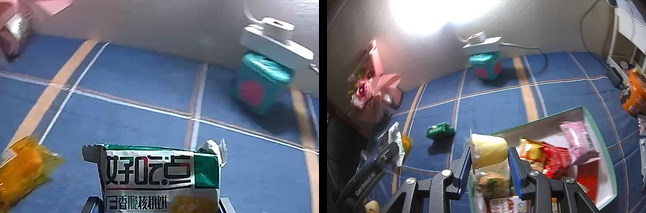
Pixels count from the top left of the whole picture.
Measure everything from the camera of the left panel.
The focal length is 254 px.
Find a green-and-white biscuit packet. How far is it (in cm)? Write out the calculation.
Pixel: (159, 199)
Opposite edges: (104, 205), (219, 201)
Size in the image = sqrt((219 - 104)^2 + (205 - 201)^2) = 115 px
Real size: about 5.2 cm
Depth = focal length * real size / size in the image = 254 * 5.2 / 115 = 11.5 cm
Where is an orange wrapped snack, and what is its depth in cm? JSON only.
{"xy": [15, 180], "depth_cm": 24.6}
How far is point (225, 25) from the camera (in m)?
0.413
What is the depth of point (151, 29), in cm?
44.9
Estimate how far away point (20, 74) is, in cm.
39.9
